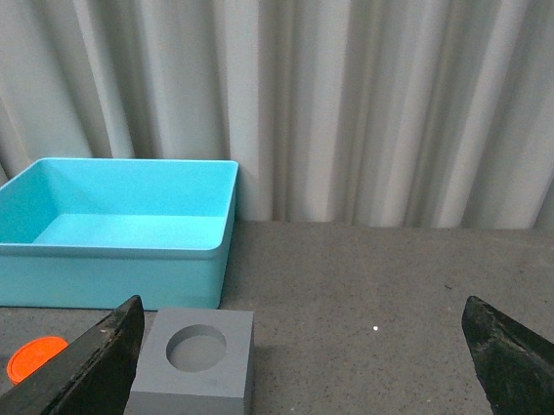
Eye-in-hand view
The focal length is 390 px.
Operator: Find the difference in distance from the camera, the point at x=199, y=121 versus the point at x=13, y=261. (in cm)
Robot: 18.6 centimeters
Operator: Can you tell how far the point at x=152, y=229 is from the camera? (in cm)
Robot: 60.6 centimeters
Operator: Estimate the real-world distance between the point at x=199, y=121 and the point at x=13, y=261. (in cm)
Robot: 31.4 centimeters
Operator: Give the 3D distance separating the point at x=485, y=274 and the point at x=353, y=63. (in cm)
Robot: 34.1 centimeters
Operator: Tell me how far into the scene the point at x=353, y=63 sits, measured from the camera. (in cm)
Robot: 54.2 centimeters
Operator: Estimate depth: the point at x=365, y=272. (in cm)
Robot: 53.3 centimeters
